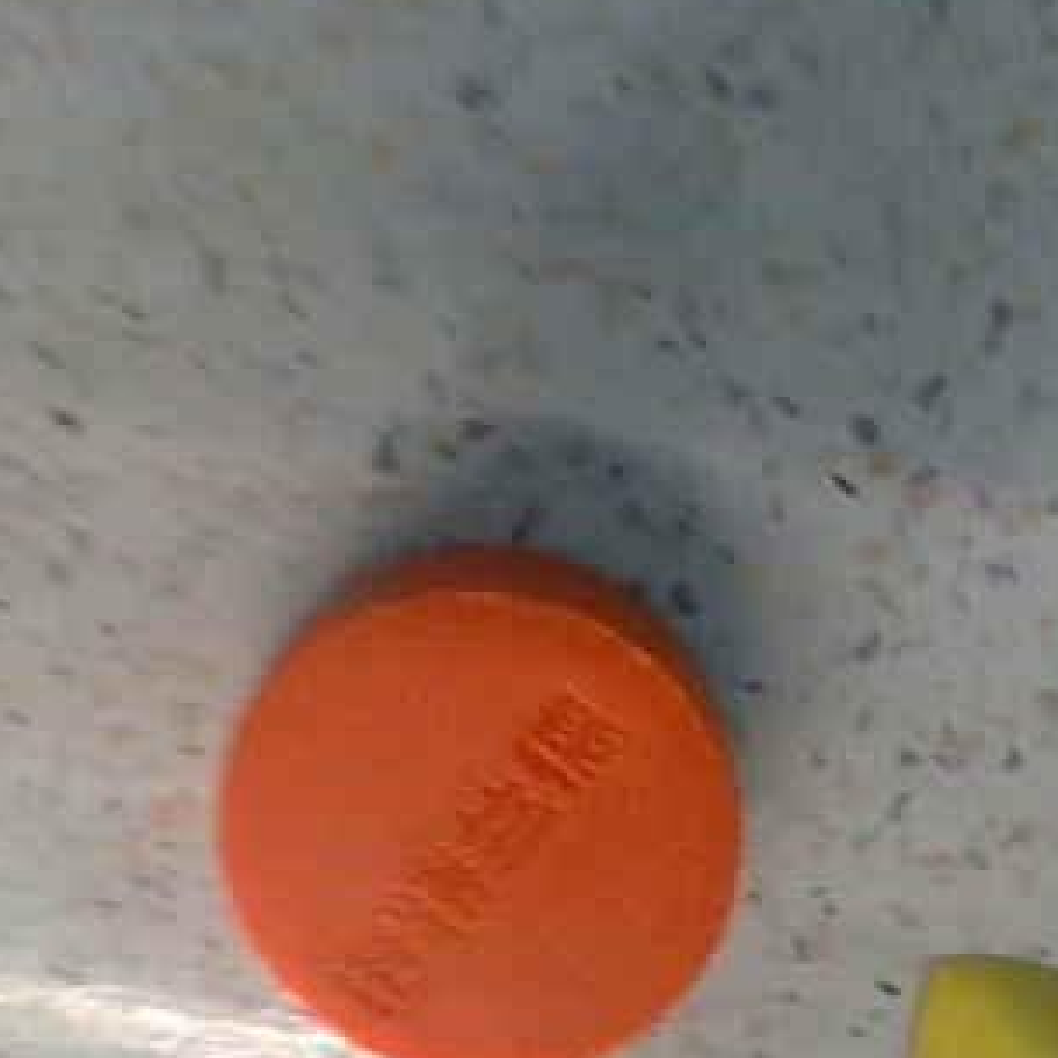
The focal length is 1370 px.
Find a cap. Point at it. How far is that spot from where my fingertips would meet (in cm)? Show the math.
Where the fingertips would meet: at (397, 1028), depth ≈ 9.3 cm
Cap: at (478, 809), depth ≈ 12.8 cm
Forward = object depth − fingertip depth = 12.8 − 9.3 = 3.5 cm
Right of the fingertips ≈ 0.8 cm
Down from the fingertips ≈ -0.8 cm
Total distance = √(forward² + right² + down²) = √(3.5² + 0.8² + (-0.8)²) = 3.7 cm
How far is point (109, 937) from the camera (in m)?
0.157
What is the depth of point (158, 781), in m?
0.152
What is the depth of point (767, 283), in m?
0.133
